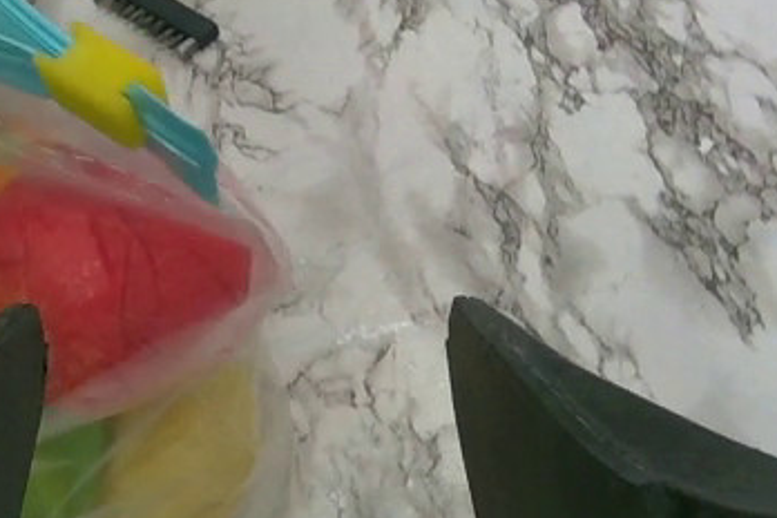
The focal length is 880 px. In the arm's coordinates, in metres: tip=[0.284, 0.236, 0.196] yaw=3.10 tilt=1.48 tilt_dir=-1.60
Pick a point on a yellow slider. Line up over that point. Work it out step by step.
Yellow slider: at (101, 79)
Where the gripper would land: (242, 321)
Gap right in the image ≈ -0.008 m
Gap up in the image ≈ 0.003 m
Image right, in the arm's axes = (cos(yaw), sin(yaw)) = (cos(3.10), sin(3.10)) = (-0.999, 0.042)
Image up, in the arm's axes = (-sin(yaw), cos(yaw)) = (-0.042, -0.999)
Move = gap right * image right + gap up * image up = -0.008 * (-0.999, 0.042) + 0.003 * (-0.042, -0.999) = (0.008, -0.003) m
Target = tip + move = (0.284, 0.236) + (0.008, -0.003) = (0.292, 0.233) m
Distance to move = sqrt(0.008^2 + (-0.003)^2) = 0.009 m
Lined up to begin with (within 0.02 m)? 0.009 < 0.02, so yes
